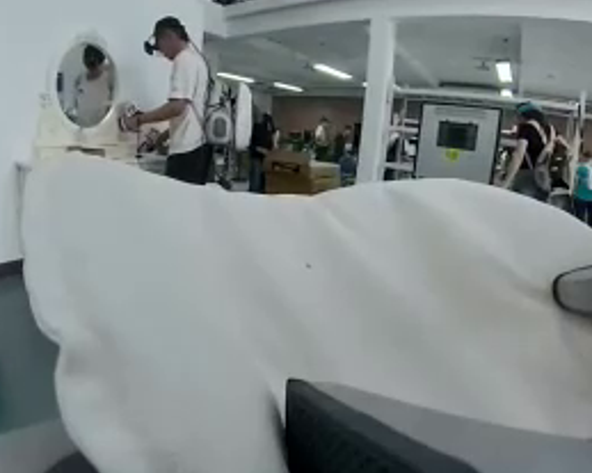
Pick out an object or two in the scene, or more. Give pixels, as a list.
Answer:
- cushion (289, 309)

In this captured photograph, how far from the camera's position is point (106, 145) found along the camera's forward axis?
2075 mm

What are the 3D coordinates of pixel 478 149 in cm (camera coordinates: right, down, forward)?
(93.7, -42.7, 165.1)

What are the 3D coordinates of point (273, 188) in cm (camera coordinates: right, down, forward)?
(-29.6, -63.3, 451.1)

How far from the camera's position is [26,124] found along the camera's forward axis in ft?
5.407

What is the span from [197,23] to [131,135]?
3.823 ft

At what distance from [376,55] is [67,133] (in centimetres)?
308.9

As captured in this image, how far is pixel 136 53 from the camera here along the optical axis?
2142mm

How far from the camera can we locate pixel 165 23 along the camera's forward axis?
1.941 metres

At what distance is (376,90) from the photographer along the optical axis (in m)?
3.502

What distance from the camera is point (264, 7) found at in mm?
3878

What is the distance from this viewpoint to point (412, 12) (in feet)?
10.232

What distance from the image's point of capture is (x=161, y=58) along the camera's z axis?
91.69 inches
